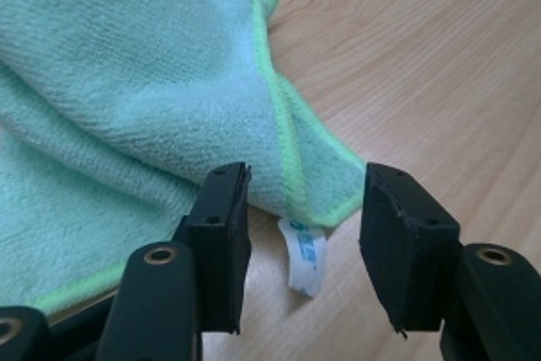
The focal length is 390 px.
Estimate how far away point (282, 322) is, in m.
0.137
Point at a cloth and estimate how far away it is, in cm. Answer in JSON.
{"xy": [127, 88], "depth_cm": 14.4}
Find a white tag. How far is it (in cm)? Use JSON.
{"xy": [305, 237], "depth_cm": 14.3}
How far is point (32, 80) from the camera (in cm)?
13.0
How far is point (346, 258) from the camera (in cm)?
14.9
